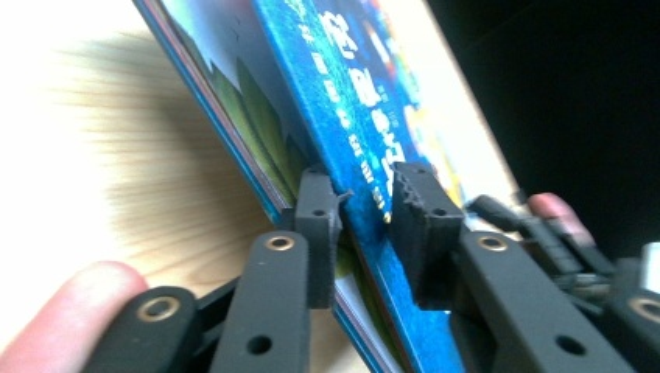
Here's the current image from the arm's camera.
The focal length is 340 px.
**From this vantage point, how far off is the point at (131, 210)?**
Approximately 4.8 in.

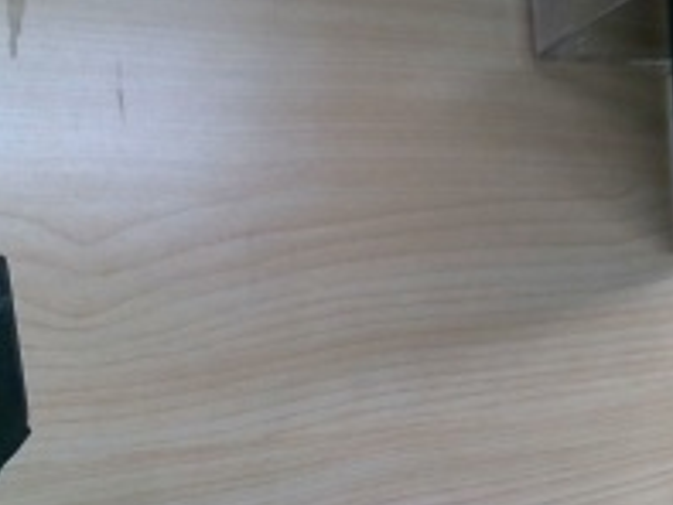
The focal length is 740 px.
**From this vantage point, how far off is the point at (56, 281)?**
Approximately 9.7 in.

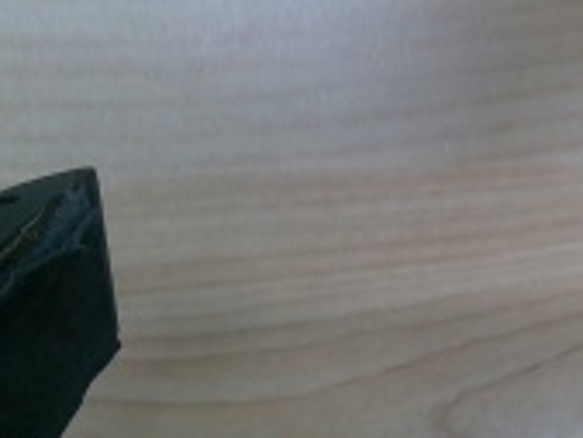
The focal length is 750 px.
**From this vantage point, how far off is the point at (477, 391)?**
Approximately 5.1 in.

